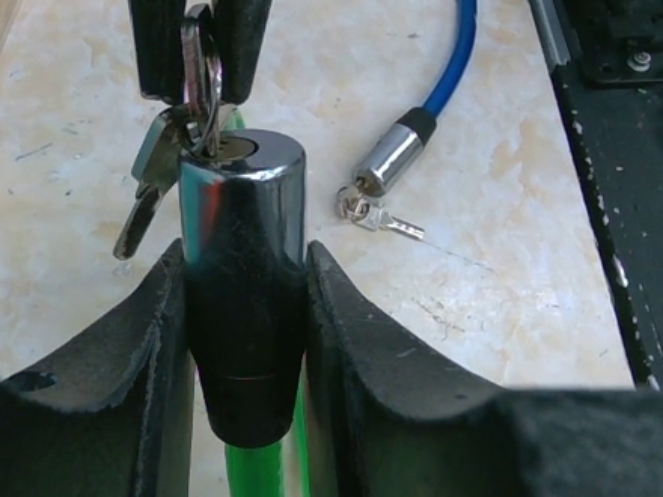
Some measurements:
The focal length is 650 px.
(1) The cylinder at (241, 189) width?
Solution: 0.021 m.
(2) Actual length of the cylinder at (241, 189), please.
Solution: 0.058 m.
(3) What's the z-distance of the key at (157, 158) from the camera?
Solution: 0.109 m.
